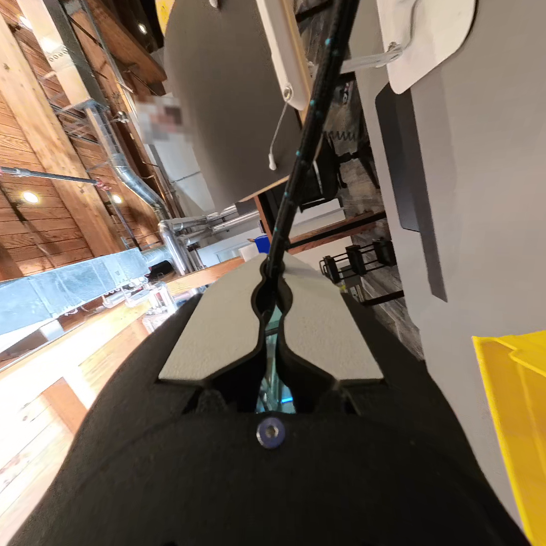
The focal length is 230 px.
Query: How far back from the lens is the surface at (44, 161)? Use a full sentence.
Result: Looking through the camera, the surface at (44, 161) is about 267 cm away.
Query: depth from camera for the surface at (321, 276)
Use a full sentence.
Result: The distance between the lens and the surface at (321, 276) is 10 cm.
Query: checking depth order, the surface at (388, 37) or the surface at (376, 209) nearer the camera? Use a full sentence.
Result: Comparing how far the surface at (388, 37) and the surface at (376, 209) are from the camera, the nearer is the surface at (388, 37).
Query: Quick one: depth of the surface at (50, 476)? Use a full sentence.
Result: The estimated depth of the surface at (50, 476) from the camera is 193 cm.
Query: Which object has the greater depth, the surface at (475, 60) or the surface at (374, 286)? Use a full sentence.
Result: Of the two, the surface at (475, 60) and the surface at (374, 286), the farther is the surface at (374, 286).
